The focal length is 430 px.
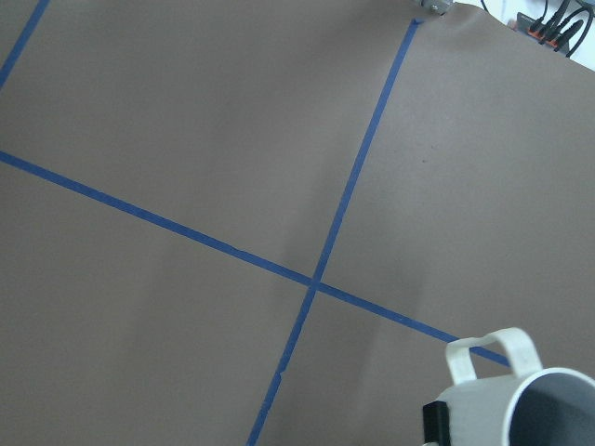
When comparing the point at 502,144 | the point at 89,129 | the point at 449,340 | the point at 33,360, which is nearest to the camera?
the point at 33,360

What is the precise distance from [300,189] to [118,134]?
0.686 ft

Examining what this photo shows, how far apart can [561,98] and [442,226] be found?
243mm

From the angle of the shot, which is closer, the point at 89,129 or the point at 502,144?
the point at 89,129

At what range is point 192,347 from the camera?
0.460 meters

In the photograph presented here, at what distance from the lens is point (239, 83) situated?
0.500m

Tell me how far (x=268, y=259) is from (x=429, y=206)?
0.664ft

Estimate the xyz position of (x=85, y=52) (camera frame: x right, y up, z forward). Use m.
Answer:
(-0.236, 0.192, 0.478)

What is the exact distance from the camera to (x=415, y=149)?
20.59 inches

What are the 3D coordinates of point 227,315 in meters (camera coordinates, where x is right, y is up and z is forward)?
(-0.077, -0.098, 0.469)

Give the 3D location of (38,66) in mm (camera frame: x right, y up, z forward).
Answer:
(-283, 174, 469)

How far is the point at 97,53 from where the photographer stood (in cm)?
48.0

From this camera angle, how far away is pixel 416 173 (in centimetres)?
52.0

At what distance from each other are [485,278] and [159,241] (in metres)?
0.381

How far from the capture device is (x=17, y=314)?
0.438 metres

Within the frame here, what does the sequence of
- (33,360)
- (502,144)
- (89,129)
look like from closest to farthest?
(33,360) < (89,129) < (502,144)

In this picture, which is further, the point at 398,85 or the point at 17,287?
the point at 398,85

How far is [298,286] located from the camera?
48.4cm

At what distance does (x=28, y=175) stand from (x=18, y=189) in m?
0.018

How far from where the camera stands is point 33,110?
46.3cm

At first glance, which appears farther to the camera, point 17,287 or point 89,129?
point 89,129

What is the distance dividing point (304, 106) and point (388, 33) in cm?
14.4

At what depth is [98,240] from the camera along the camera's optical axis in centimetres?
45.8
